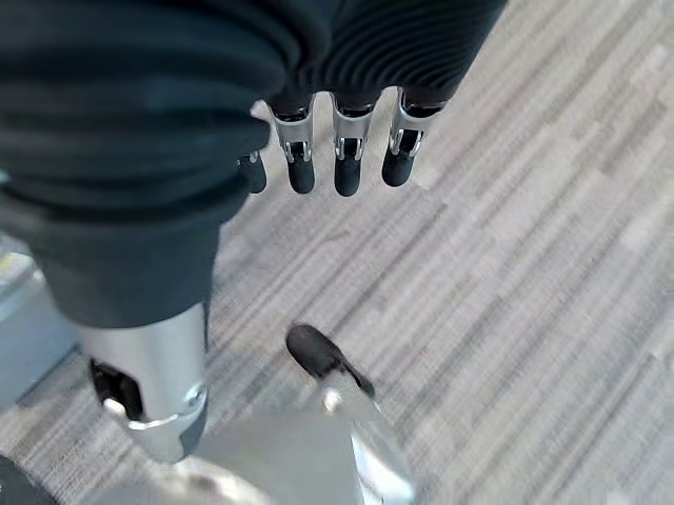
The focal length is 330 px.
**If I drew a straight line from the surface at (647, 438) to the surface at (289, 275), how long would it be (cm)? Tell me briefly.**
They're about 65.4cm apart.

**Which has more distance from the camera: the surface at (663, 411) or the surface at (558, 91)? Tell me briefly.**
I'd go with the surface at (558, 91).

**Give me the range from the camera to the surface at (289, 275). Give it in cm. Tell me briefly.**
Maybe 61.6cm.

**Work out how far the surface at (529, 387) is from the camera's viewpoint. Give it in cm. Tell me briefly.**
The depth is 56.0cm.

